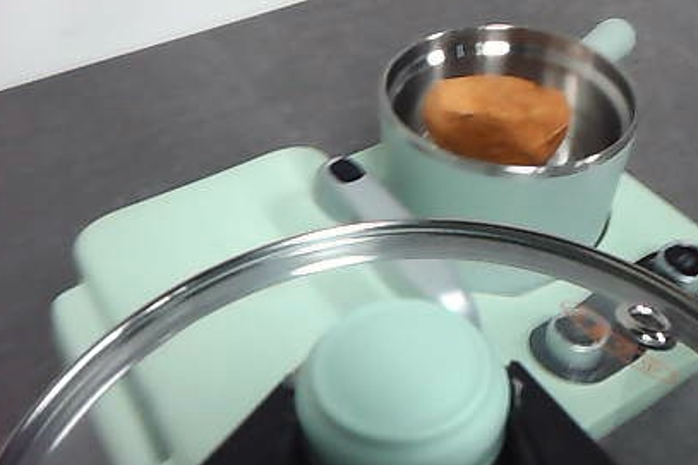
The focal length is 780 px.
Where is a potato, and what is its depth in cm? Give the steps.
Location: (494, 119)
Opposite edges: (420, 111), (570, 127)
Apparent size = sqrt((570 - 420)**2 + (127 - 111)**2) = 151 px
Actual size ~ 9.5 cm
Distance from the camera = focal length * actual size / apparent size = 780 * 9.5 / 151 = 49.1 cm
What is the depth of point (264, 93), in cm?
71.3
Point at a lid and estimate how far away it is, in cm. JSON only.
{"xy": [153, 350], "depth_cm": 16.7}
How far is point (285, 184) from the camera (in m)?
0.49
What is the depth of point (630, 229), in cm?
50.7
